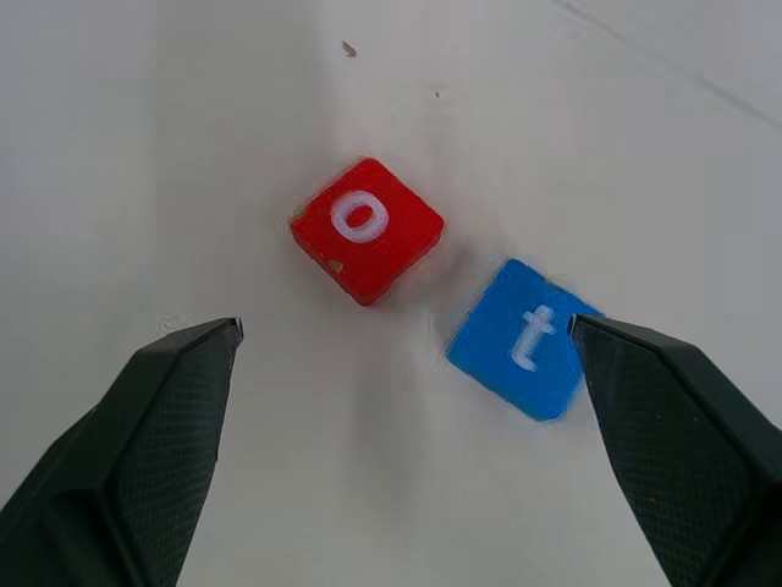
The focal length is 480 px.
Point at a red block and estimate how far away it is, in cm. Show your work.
Position in the image: (364, 229)
Endpoints: (325, 270), (407, 188)
Size in pixels = sqrt((407 - 325)**2 + (270 - 188)**2) = 116 px
Actual size ~ 3.6 cm
Distance = focal length * actual size / size in pixels = 480 * 3.6 / 116 = 14.9 cm
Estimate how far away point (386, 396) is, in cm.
14.0
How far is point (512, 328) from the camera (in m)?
0.134
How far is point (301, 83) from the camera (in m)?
0.177
